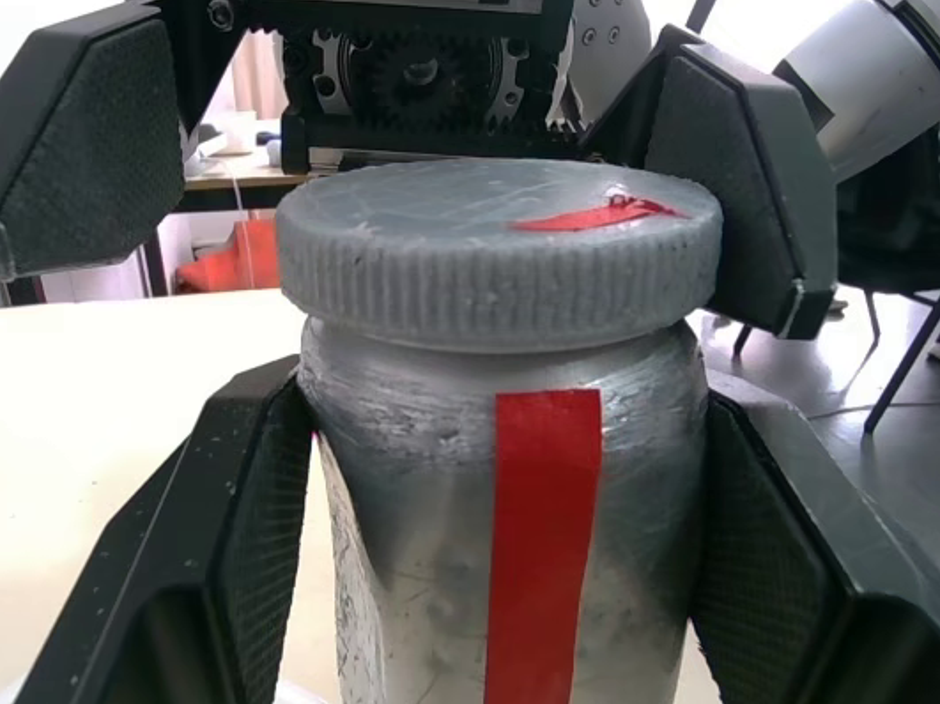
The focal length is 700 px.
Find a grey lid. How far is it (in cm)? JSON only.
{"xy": [406, 253], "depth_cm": 6.3}
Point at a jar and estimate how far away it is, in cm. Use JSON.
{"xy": [470, 289], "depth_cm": 6.2}
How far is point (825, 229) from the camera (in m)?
0.063
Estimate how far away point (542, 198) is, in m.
0.075
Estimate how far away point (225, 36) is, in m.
0.118
